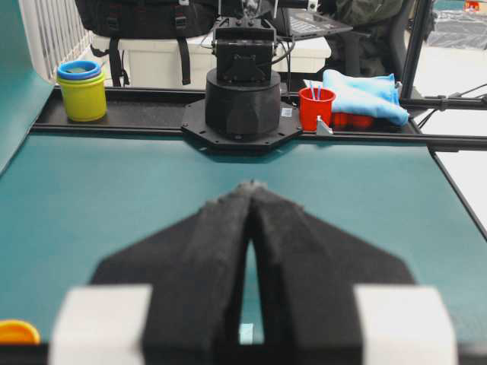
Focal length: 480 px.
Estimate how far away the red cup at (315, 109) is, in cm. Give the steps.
Physical size ≈ 5.5 cm
Endpoints: (299, 109), (331, 109)
Size in pixels = 331 − 299 = 32 px
Distance from the camera = focal length × physical size / size in pixels = 480 × 5.5 / 32 = 82.5 cm
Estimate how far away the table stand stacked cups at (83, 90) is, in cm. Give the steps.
Physical size ≈ 7.4 cm
Endpoints: (61, 92), (104, 89)
Size in pixels = √((104 − 61)² + (92 − 89)²) = 43 px
Distance from the camera = focal length × physical size / size in pixels = 480 × 7.4 / 43 = 82.6 cm
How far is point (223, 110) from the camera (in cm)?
74.8
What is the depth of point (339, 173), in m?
0.73
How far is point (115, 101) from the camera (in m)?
0.96
